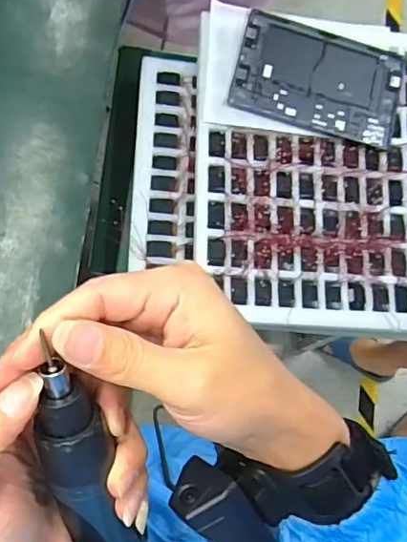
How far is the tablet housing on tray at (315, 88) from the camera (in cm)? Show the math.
Opposite edges: (238, 55), (400, 104)
Real size ≈ 25.8 cm
Apparent size = √((400 - 238)² + (104 - 55)²) = 169 px
Focal length ≈ 530 px
Distance from the camera = focal length · real size / apparent size = 530 · 25.8 / 169 = 80.9 cm
